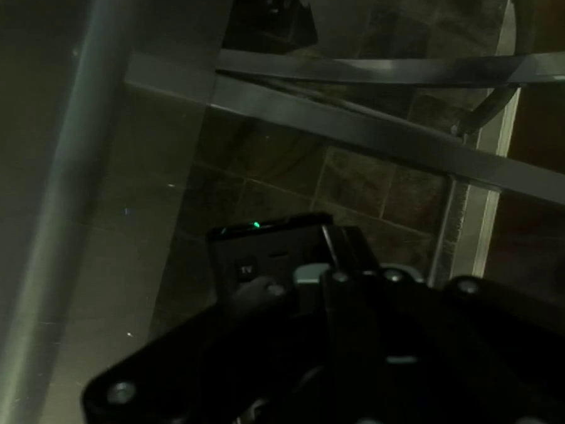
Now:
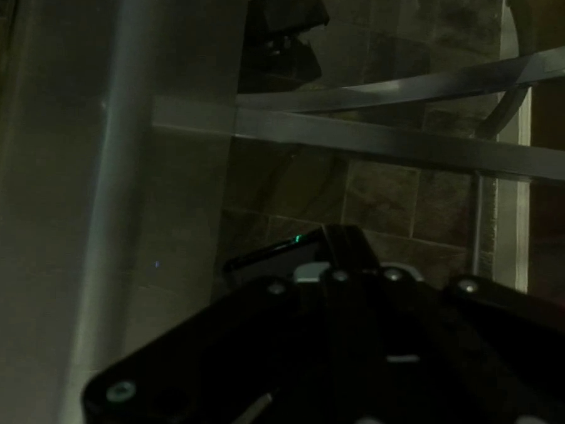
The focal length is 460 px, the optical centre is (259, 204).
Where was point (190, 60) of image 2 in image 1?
[175, 17]
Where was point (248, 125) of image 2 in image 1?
[226, 95]
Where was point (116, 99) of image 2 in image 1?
[90, 48]
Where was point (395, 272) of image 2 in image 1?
on the gripper
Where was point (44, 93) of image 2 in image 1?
[11, 30]
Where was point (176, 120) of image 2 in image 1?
[152, 80]
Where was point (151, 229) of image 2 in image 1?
[112, 191]
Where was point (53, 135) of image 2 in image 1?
[17, 78]
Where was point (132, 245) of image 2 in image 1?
[90, 205]
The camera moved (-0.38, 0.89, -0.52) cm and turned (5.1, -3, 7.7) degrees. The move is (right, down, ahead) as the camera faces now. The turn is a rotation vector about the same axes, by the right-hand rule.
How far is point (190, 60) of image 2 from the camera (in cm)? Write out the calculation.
Match in image 1: (175, 17)
Lens distortion: small
With the camera's turn undone = (175, 17) rotated by (-5.1, 3, -7.7) degrees = (181, 75)
Disparity in y = 75 - 60 = 15 px
Pixels from centre = 75 - 204 = -129 px
Depth = (focal length * move down - pixels from centre * move ahead) / disparity = (460 * 0.89 - (-129) * (-0.52)) / 15 = (409.4 - 67.08) / 15 = 342.32 / 15 = 22.8 cm
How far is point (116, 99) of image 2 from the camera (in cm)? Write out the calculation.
Match in image 1: (90, 48)
Lens distortion: small
With the camera's turn undone = (90, 48) rotated by (-5.1, 3, -7.7) degrees = (105, 116)
Disparity in y = 116 - 99 = 17 px
Pixels from centre = 116 - 204 = -88 px
Depth = (focal length * move down - pixels from centre * move ahead) / disparity = (460 * 0.89 - (-88) * (-0.52)) / 17 = (409.4 - 45.76) / 17 = 363.64 / 17 = 21.4 cm
